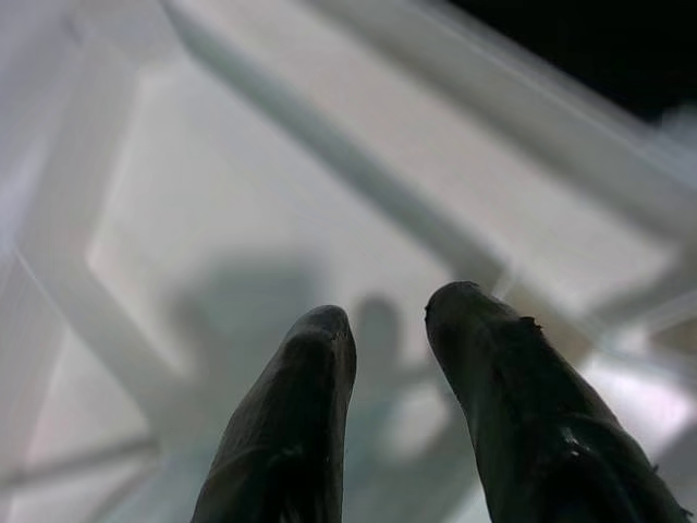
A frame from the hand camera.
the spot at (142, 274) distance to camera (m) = 0.178
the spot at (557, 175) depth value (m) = 0.134
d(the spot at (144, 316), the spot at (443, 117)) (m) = 0.138
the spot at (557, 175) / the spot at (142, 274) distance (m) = 0.157
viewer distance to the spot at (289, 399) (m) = 0.065
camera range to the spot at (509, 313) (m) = 0.071
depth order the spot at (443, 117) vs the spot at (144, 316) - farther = spot at (144, 316)
